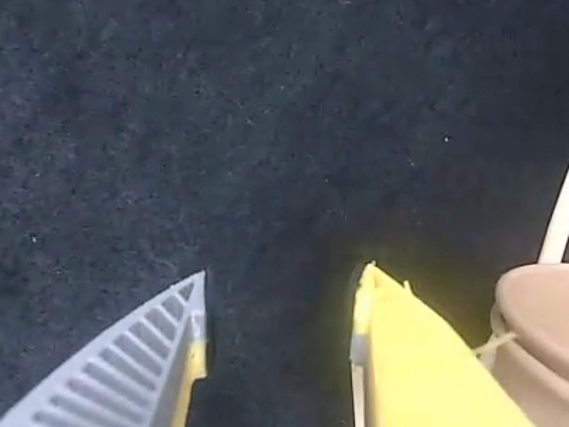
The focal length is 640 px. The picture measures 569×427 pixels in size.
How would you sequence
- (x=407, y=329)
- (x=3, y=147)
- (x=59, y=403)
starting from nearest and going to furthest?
(x=59, y=403) < (x=407, y=329) < (x=3, y=147)

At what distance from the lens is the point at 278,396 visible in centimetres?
17.3

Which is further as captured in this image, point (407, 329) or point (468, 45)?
point (468, 45)

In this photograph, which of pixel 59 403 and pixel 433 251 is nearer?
pixel 59 403

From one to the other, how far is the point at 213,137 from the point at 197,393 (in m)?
0.068

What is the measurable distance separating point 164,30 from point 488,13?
0.273 ft

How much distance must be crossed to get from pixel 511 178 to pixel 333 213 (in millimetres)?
49

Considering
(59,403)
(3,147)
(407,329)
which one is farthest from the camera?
(3,147)

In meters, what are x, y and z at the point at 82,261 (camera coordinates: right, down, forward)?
(-0.052, 0.012, 0.164)

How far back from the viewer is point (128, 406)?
0.309 ft

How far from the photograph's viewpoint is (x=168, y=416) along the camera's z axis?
101 millimetres

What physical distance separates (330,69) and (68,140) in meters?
0.069

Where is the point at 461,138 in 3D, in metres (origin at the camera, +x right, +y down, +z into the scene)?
(0.047, -0.020, 0.170)

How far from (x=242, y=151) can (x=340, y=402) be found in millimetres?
73

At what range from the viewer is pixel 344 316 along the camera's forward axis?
17.2cm

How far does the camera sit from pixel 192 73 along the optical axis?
0.161m

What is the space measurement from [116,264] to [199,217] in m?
0.024

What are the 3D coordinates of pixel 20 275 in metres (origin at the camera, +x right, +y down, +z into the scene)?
(-0.067, 0.016, 0.163)

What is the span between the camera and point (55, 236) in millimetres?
162

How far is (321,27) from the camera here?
163 millimetres

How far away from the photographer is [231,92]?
0.534 ft

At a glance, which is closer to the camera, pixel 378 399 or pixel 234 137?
pixel 378 399

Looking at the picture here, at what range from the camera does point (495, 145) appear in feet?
0.560
